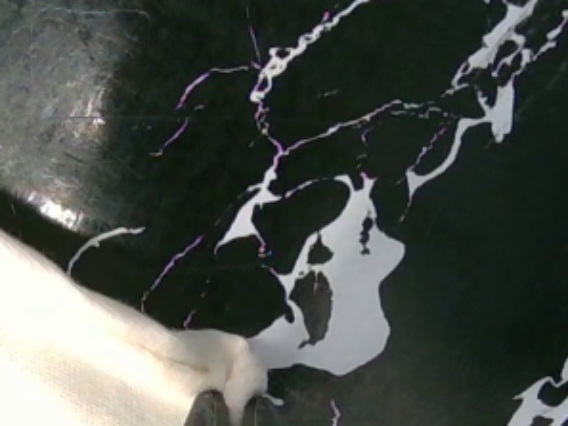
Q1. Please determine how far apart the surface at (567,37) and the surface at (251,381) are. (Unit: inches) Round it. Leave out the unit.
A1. 3

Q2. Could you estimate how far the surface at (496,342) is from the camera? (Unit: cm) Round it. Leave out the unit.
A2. 15

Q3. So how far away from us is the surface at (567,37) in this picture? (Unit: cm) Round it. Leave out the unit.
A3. 14

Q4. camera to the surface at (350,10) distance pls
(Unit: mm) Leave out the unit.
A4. 134

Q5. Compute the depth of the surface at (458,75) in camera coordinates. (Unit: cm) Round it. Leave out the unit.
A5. 14

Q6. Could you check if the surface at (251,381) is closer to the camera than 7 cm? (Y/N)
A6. N

